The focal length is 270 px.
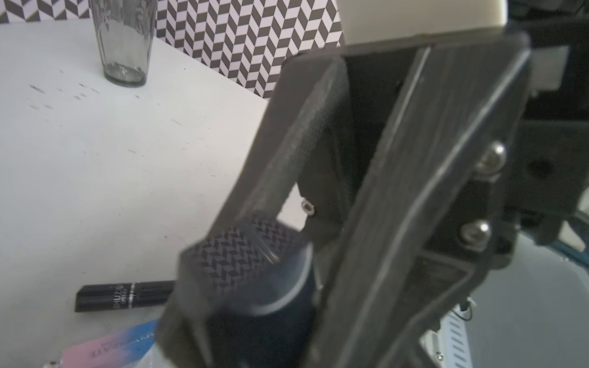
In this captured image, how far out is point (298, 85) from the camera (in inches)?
3.29

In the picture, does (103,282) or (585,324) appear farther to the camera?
(585,324)

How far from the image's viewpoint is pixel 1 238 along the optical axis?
25.6 centimetres

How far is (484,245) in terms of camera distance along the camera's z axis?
75 millimetres

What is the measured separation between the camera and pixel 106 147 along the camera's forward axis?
14.52 inches

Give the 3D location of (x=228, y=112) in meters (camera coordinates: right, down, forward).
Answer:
(-0.125, -0.131, 0.542)

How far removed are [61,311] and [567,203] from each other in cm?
32.7

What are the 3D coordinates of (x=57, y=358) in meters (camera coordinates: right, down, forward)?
(-0.176, 0.121, 0.213)

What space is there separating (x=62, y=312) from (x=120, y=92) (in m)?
0.34

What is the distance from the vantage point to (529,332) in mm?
411

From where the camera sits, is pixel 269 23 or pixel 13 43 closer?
pixel 13 43

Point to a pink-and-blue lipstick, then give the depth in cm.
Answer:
(103, 350), 21.6 cm

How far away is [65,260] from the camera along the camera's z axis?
26.1 cm

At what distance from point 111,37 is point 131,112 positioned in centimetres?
10.8

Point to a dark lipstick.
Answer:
[258, 279]

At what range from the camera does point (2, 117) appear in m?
0.35

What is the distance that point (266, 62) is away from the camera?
24.95 inches

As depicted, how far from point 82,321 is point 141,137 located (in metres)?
0.24

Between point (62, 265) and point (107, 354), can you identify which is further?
point (62, 265)
